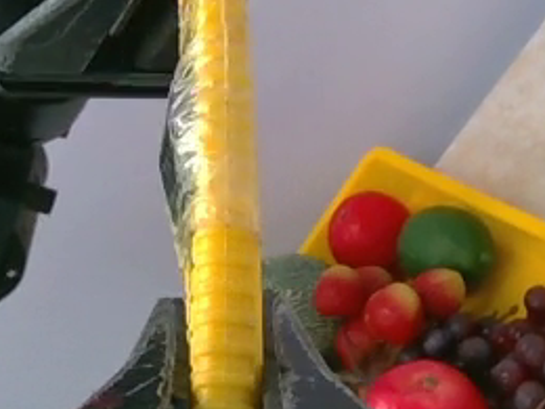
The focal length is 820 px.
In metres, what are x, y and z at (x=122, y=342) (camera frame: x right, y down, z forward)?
(-0.146, 0.135, 0.798)

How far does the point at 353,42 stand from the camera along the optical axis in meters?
0.768

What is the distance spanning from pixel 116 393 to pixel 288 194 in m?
0.699

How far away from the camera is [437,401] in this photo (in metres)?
0.457

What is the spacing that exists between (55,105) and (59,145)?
449 mm

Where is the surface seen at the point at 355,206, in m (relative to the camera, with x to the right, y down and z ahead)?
(0.070, 0.002, 0.703)

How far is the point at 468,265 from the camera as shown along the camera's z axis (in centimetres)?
60.6

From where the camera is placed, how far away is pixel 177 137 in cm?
12.5

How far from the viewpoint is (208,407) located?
0.322ft

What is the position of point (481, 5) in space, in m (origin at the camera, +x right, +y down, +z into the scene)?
(0.201, -0.192, 0.795)

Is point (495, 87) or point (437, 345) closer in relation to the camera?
point (437, 345)

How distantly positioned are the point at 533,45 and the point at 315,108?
207 millimetres

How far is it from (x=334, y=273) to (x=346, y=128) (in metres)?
0.208

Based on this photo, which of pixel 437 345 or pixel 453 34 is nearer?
pixel 437 345

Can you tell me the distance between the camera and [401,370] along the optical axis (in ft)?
1.591

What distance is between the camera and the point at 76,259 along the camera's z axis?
2.477ft

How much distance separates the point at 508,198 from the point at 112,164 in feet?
1.126

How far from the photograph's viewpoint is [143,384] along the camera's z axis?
0.333 feet

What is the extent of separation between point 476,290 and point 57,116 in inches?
16.57

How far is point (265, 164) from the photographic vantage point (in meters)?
0.781
